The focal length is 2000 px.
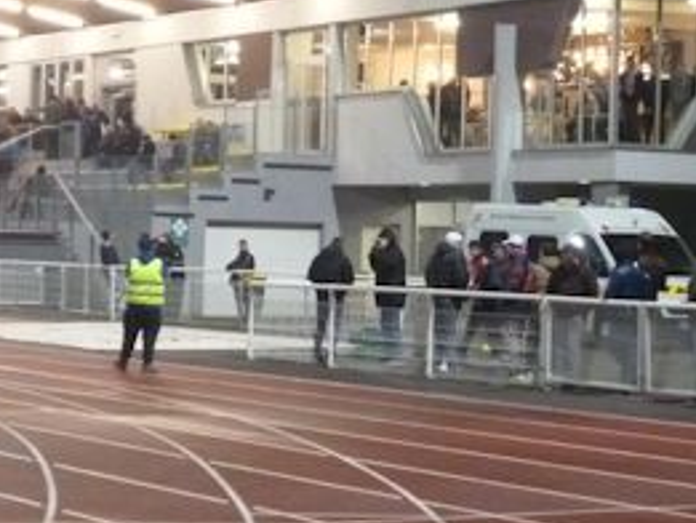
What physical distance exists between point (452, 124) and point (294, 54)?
717 centimetres

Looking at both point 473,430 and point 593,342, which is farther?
point 593,342

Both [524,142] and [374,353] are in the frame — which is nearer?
[374,353]

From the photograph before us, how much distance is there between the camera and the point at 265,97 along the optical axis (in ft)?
157

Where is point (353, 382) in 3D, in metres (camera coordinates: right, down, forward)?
(0.07, 1.52, 25.18)

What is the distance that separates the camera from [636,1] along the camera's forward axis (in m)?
39.3

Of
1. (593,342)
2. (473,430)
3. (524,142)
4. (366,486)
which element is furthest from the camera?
(524,142)

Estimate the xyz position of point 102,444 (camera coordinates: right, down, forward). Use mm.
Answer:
(-2097, 1559, 17196)

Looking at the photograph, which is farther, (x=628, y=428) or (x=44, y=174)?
(x=44, y=174)

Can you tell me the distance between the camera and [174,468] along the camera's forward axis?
15696 mm

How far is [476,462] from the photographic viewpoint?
16557 mm

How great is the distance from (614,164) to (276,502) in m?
25.2

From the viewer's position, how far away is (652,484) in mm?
15377

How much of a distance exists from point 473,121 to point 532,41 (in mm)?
2164

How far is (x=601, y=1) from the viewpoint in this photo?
3937 cm

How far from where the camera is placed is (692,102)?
129ft

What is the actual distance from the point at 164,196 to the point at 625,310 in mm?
21546

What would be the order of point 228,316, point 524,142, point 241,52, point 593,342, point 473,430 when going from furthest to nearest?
point 241,52 → point 524,142 → point 228,316 → point 593,342 → point 473,430

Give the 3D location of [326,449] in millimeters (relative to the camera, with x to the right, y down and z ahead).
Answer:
(-184, 1616, 17322)

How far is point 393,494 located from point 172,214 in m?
28.2

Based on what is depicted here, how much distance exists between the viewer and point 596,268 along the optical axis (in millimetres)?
28717

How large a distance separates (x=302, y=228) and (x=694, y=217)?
8.65 metres

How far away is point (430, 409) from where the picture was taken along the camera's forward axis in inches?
852
